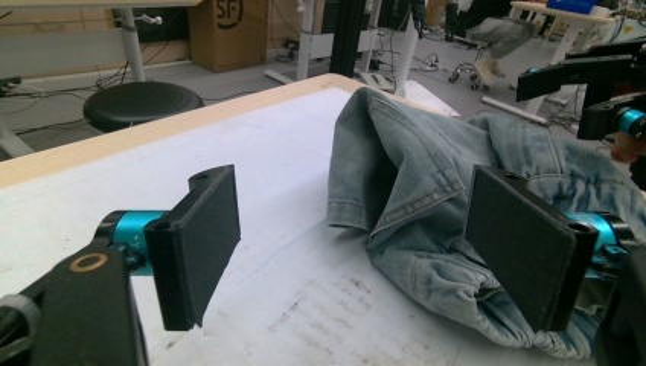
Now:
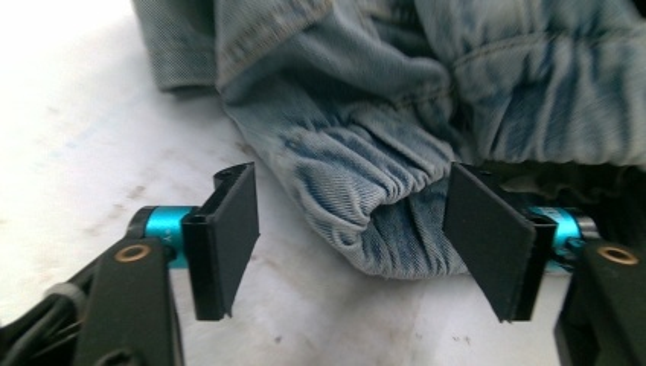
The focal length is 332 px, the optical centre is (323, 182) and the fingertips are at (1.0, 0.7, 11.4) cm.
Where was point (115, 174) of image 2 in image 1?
[280, 293]
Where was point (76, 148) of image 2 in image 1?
[258, 273]
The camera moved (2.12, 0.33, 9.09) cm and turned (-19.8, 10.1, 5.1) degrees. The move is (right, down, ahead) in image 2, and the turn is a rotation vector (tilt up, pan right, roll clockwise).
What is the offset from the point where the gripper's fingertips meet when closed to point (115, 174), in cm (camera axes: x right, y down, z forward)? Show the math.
Match in image 1: (280, 293)
Lens distortion: small
Without the rotation = (280, 293) rotated by (19.8, -10.1, -5.1) degrees = (227, 182)
Disparity in x = 227 - 115 = 112 px
Pixels from centre = 227 - 323 = -96 px
Depth = (focal length * move right - pixels from centre * move ahead) / disparity = (332 * 2.12 - (-96) * 9.09) / 112 = (703.84 - (-872.64)) / 112 = 1576.48 / 112 = 14.1 cm
Right of the camera = (x - centre x) * depth / focal length = (115 - 323) * 14.1 / 332 = -8.8 cm
Down from the camera = (y - centre y) * depth / focal length = (174 - 182) * 14.1 / 332 = -0.3 cm
From the fingertips = (right, down, depth) - fingertips = (-8.8, -0.3, 14.1) - (1.0, 0.7, 11.4) = (-9.8, -1.0, 2.7) cm
Between the fingers? no
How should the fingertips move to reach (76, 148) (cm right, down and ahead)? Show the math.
Match in image 1: (258, 273)
Lens distortion: small
Without the rotation = (258, 273) rotated by (19.8, -10.1, -5.1) degrees = (201, 166)
Disparity in x = 201 - 76 = 125 px
Pixels from centre = 201 - 323 = -122 px
Depth = (focal length * move right - pixels from centre * move ahead) / disparity = (332 * 2.12 - (-122) * 9.09) / 125 = (703.84 - (-1108.98)) / 125 = 1812.82 / 125 = 14.5 cm
Right of the camera = (x - centre x) * depth / focal length = (76 - 323) * 14.5 / 332 = -10.8 cm
Down from the camera = (y - centre y) * depth / focal length = (148 - 182) * 14.5 / 332 = -1.5 cm
From the fingertips = (right, down, depth) - fingertips = (-10.8, -1.5, 14.5) - (1.0, 0.7, 11.4) = (-11.8, -2.2, 3.1) cm
Between the fingers? no
